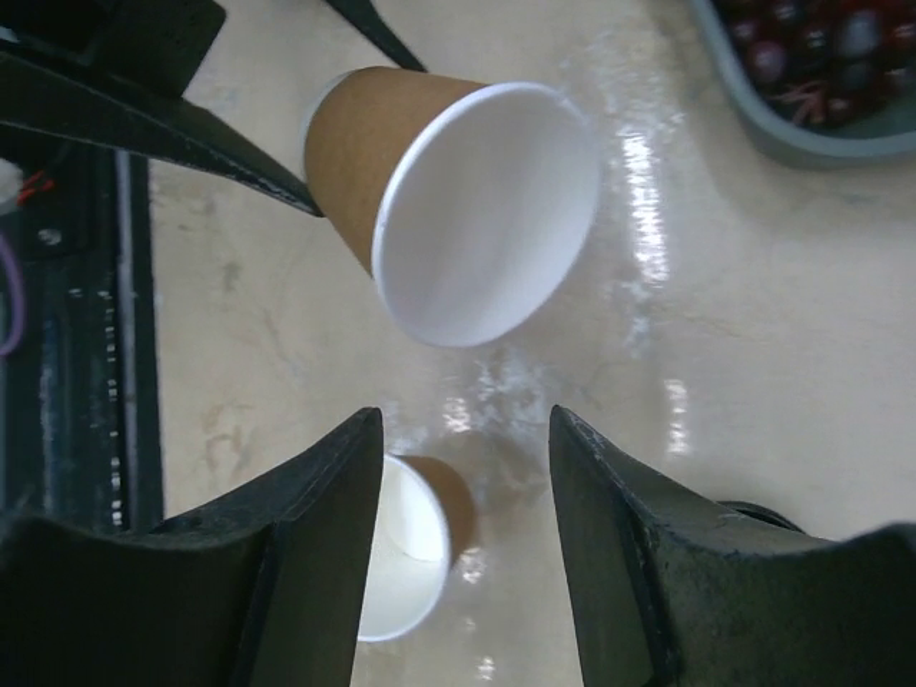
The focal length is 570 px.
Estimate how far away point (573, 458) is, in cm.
11.1
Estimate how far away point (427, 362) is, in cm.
36.0
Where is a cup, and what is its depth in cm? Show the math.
Pixel: (455, 185)
Edge pixels: (432, 343), (460, 80)
Span in pixels = √((460 − 432)² + (343 − 80)²) = 264 px
Actual span ≈ 8.1 cm
Distance from the camera = focal length × actual span ÷ span in pixels = 570 × 8.1 ÷ 264 = 17.5 cm
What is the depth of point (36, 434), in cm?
44.1
